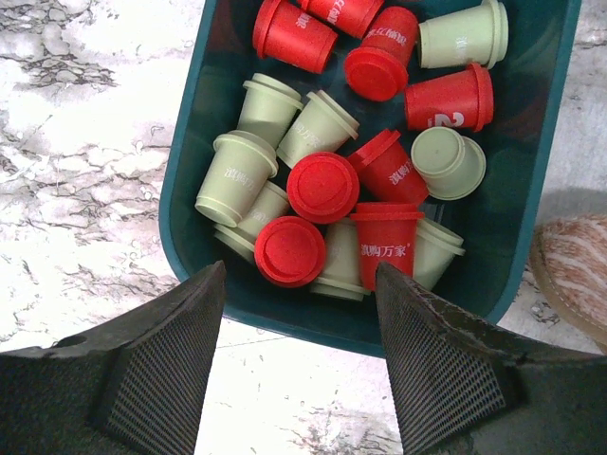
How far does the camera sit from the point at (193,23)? Roughly 243 mm.
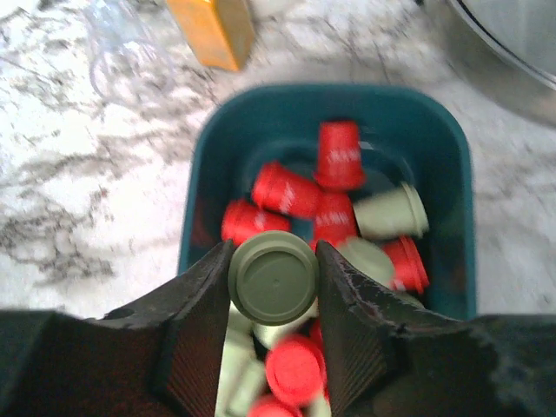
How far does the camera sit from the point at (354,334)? Roughly 72 mm.
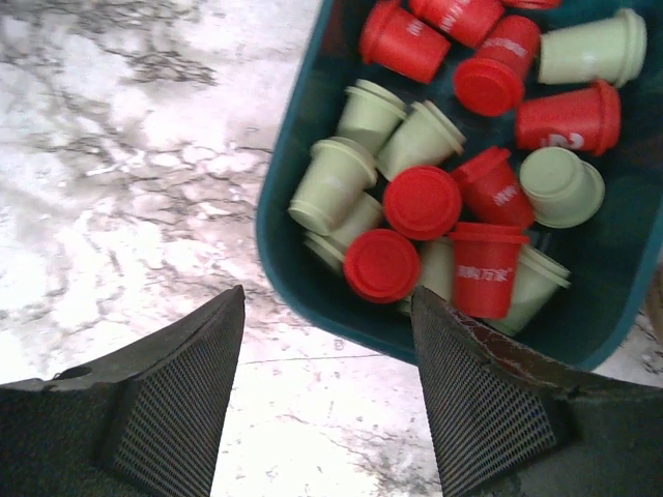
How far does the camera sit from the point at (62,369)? Roughly 279 mm.
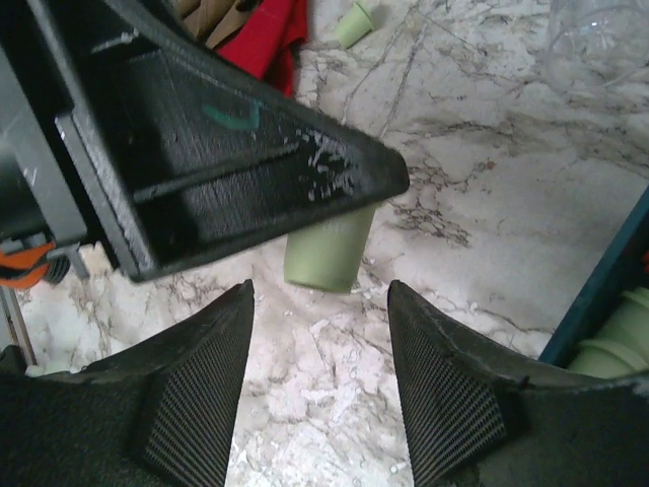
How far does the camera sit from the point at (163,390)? Roughly 68 mm.
